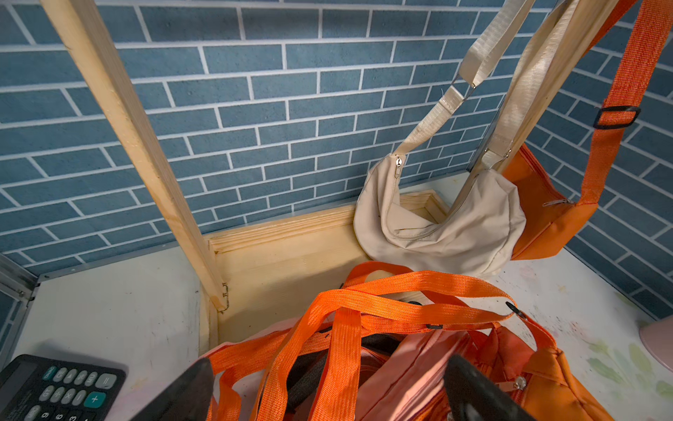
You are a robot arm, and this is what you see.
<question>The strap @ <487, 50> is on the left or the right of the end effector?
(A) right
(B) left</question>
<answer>(A)</answer>
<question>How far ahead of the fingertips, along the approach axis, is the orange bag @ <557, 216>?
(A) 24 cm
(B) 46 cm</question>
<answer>(A)</answer>
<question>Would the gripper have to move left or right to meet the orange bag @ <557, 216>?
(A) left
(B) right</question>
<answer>(B)</answer>
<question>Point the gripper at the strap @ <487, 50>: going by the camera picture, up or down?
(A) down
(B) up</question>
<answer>(B)</answer>
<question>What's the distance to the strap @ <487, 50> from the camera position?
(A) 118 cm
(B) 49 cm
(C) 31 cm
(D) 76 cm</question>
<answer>(C)</answer>
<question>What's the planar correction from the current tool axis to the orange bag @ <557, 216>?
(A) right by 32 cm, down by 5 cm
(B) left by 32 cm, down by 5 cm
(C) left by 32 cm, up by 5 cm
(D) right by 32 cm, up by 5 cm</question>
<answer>(A)</answer>
